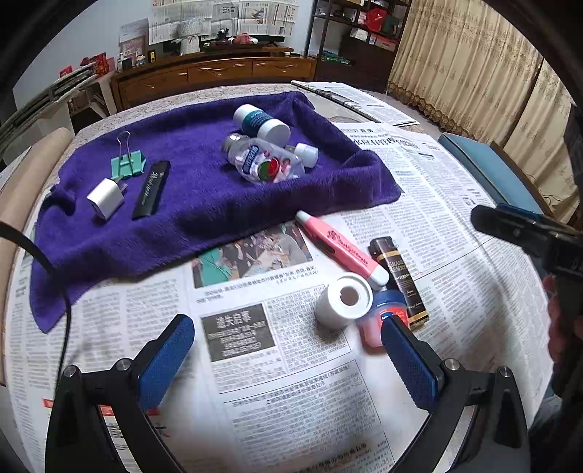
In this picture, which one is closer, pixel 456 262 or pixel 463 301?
pixel 463 301

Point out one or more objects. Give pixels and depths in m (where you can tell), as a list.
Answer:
- green binder clip (128, 160): 0.186 m
- pink pen-shaped tester (339, 247): 0.163 m
- white tape roll (343, 302)
- white charger plug (106, 198): 0.148 m
- blue lid (388, 298): 0.135 m
- clear plastic bottle (262, 160)

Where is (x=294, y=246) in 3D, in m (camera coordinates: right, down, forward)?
(0.005, -0.005, 0.171)

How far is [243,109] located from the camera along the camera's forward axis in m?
0.23

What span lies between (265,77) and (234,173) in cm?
200.9

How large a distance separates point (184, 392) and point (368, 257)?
15.8cm

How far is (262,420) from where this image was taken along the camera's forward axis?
0.343 feet

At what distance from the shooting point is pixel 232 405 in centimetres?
10.7

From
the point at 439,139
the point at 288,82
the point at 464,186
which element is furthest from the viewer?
the point at 288,82

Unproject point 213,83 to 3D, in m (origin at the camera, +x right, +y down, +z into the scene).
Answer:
(-0.632, -1.450, 1.426)

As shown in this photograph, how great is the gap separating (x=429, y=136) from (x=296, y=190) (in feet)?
1.42

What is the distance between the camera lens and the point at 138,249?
128 mm

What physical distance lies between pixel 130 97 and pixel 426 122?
2832 millimetres

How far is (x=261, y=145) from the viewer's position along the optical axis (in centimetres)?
17.7

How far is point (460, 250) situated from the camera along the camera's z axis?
0.20m

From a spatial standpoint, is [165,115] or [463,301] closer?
[463,301]

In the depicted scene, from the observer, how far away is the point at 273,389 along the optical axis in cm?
11.6

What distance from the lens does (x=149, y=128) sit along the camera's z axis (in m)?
0.22
